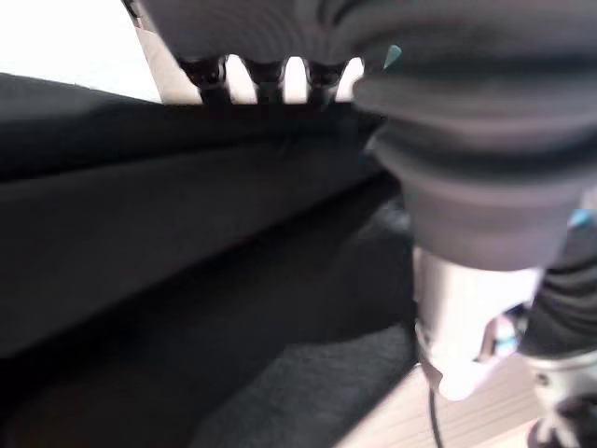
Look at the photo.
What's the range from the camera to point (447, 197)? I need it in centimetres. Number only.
6.6

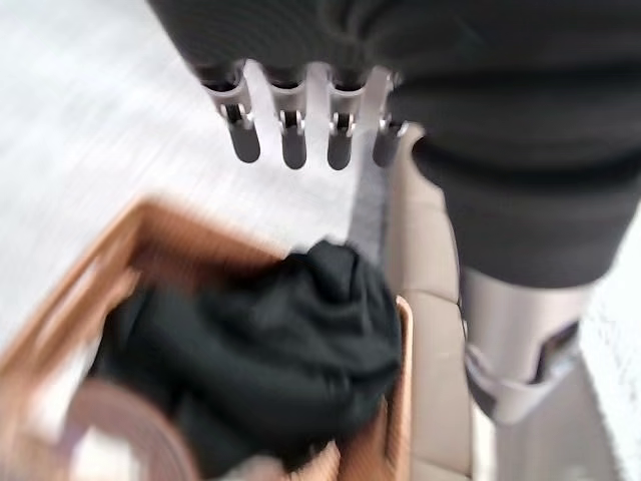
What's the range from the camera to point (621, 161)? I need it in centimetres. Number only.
6.1

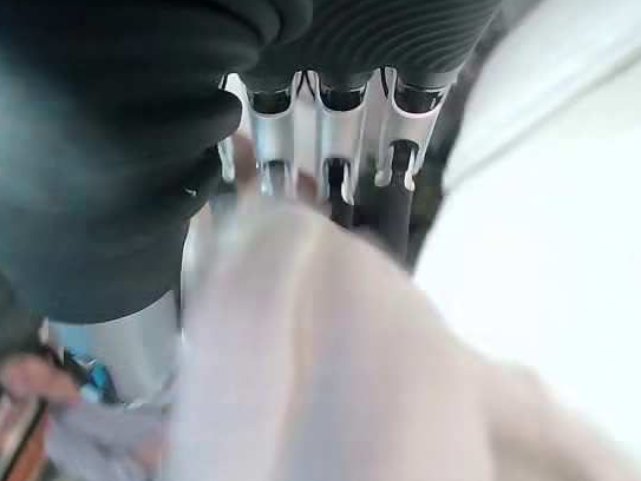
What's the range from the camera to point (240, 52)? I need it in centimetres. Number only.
6.1

